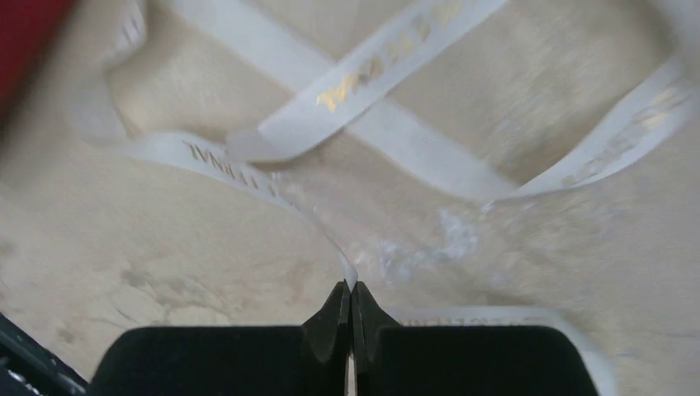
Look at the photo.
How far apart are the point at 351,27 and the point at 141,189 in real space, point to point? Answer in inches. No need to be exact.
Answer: 6in
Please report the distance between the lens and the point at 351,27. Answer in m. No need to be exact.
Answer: 0.17m
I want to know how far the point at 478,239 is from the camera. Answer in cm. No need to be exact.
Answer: 20cm
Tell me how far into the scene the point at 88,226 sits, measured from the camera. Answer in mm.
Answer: 219mm
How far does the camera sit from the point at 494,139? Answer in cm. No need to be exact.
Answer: 18cm
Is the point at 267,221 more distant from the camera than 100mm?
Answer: yes
